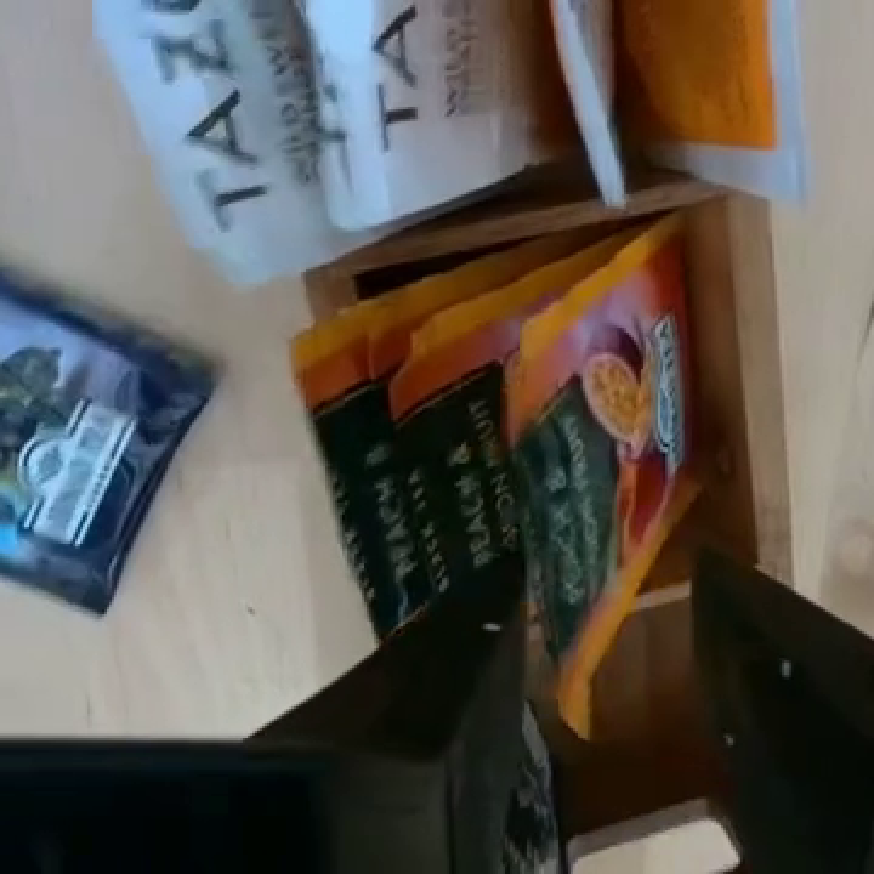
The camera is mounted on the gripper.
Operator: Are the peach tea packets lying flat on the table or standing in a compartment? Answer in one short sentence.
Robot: They are standing in a wooden compartment, leaning and overlapping.
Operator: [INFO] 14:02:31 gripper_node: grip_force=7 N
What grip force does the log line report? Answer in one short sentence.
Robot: The log line reports a grip force of 7 N.
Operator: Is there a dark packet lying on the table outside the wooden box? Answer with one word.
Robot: Yes
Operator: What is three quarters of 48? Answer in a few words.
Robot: It is 36.
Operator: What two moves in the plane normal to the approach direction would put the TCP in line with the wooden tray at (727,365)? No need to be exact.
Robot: Right by 2cm; up by 2cm.
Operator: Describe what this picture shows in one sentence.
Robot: A dark gripper reaches over a wooden compartment box holding colourful tea packets on a pale wooden surface, with another dark packet lying off to the left.
